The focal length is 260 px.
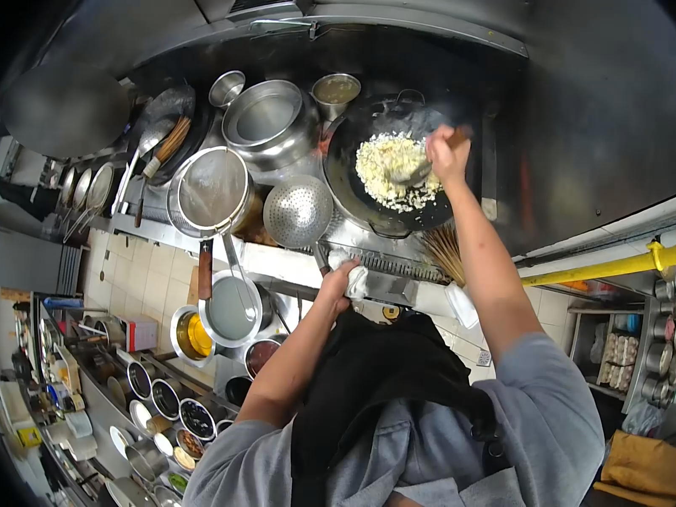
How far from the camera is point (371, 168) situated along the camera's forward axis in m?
0.77

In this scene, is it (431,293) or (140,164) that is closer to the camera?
(431,293)

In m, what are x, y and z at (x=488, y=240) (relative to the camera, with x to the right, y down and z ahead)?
(0.255, -0.023, 0.389)

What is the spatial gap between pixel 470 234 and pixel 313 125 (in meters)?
0.70

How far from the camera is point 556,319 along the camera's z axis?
4.019ft

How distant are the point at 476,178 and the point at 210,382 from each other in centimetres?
180.5

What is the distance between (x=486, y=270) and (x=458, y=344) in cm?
119.9

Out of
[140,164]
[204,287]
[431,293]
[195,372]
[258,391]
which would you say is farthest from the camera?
[195,372]

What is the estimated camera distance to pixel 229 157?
0.67 m

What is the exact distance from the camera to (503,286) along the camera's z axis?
35.1 cm

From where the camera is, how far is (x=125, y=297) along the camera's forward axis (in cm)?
170.0

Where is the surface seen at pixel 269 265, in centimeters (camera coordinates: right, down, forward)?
(-21.0, 3.5, 77.9)

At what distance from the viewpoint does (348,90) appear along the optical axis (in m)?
0.81

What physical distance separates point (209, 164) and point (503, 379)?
849mm

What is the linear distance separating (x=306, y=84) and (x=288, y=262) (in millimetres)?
684

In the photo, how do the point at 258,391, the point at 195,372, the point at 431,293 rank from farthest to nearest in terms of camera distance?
1. the point at 195,372
2. the point at 431,293
3. the point at 258,391

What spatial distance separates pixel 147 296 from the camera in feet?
5.42

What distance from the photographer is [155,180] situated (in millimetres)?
872

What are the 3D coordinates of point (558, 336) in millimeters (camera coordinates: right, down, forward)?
(1445, 537, 1189)

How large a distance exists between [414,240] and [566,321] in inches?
55.56

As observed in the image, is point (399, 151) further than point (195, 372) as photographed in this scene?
No

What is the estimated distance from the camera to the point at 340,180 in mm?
757

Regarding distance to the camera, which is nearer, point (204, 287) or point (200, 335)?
point (204, 287)
